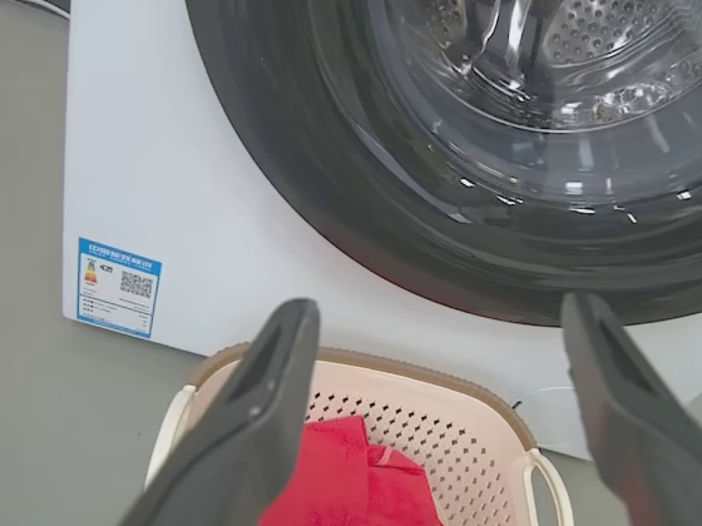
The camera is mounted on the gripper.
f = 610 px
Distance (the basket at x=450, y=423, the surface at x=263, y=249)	240 mm.
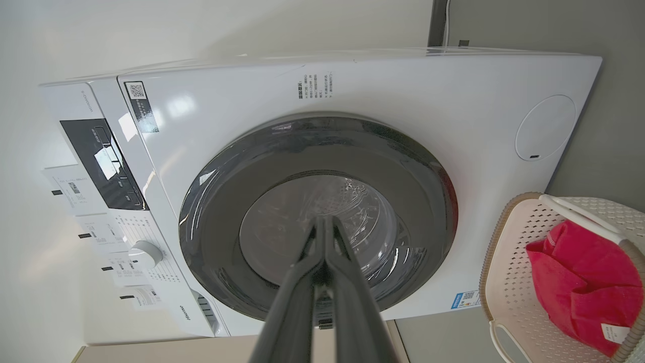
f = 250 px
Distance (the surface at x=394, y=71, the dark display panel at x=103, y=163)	499 mm.
